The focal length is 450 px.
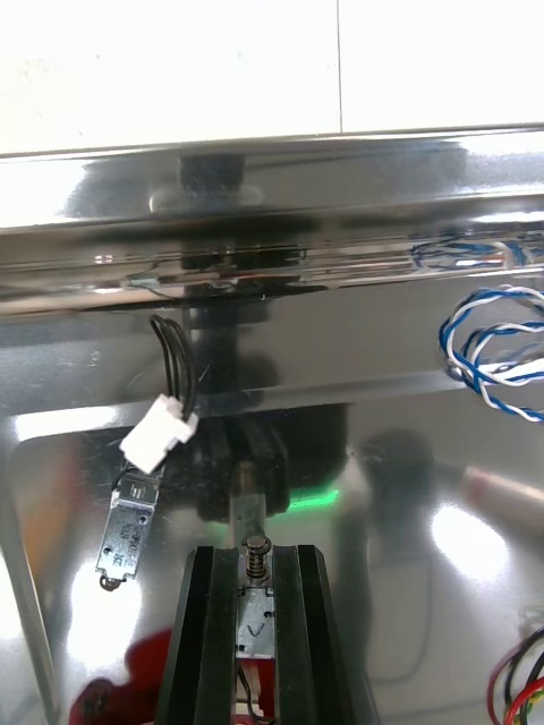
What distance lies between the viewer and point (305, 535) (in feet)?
0.408

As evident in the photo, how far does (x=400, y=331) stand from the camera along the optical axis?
0.374 feet

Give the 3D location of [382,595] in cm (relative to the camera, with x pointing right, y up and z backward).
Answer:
(3.6, -7.3, -13.2)

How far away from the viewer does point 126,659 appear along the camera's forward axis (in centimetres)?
12.8

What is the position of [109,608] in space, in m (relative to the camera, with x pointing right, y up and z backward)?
(-0.043, -0.072, -0.124)

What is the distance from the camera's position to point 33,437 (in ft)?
0.363

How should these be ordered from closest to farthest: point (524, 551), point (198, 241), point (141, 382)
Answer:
1. point (198, 241)
2. point (141, 382)
3. point (524, 551)

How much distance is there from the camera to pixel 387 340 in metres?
0.114

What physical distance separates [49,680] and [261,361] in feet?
0.366

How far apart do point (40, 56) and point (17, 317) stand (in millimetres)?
57

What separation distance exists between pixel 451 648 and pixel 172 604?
0.089 m

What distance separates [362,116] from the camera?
4.01 inches

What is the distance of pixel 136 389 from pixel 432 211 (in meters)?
0.078

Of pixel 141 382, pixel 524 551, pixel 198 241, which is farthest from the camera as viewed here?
pixel 524 551

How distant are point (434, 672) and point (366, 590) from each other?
4.1 centimetres

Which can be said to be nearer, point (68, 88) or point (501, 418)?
point (68, 88)

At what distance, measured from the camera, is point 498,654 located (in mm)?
142

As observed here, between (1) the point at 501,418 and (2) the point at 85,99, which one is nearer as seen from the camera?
(2) the point at 85,99

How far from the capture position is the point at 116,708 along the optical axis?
131mm

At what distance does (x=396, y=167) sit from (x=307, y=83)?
0.126 feet

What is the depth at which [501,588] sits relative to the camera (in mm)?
136

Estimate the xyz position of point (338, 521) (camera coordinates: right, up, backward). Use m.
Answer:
(0.022, -0.048, -0.125)

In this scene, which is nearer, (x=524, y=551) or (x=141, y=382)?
(x=141, y=382)
